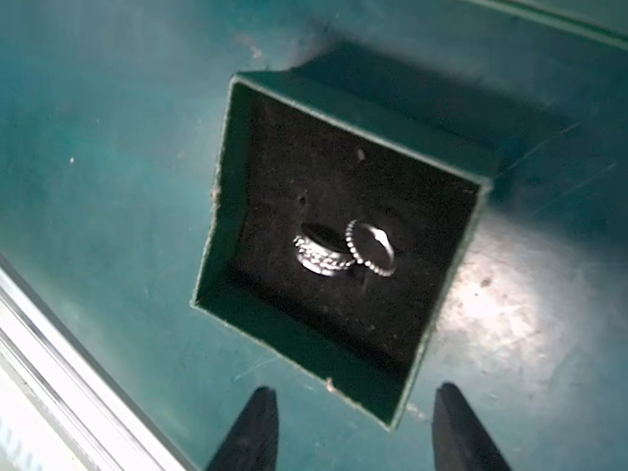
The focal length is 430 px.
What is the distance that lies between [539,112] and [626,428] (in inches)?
3.84

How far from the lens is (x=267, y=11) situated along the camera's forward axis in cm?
15.0

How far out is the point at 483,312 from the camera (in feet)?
0.48

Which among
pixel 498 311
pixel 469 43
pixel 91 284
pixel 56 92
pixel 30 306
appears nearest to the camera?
pixel 469 43

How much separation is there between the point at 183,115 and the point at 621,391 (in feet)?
0.61

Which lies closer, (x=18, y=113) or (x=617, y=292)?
(x=617, y=292)

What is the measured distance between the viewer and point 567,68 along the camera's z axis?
11.2 centimetres

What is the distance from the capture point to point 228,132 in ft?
0.48

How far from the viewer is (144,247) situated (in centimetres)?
21.6

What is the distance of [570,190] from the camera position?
122 millimetres

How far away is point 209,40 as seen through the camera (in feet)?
0.54

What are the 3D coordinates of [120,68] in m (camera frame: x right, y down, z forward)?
(-0.086, -0.071, 0.190)

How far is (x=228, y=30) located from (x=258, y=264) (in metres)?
0.09

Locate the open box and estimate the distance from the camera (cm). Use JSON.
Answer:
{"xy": [225, 209], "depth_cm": 16.1}

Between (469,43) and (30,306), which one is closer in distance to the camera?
(469,43)

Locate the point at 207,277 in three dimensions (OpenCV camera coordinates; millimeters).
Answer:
(-40, 14, 171)

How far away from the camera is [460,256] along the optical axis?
119mm

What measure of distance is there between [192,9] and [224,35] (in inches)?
0.70
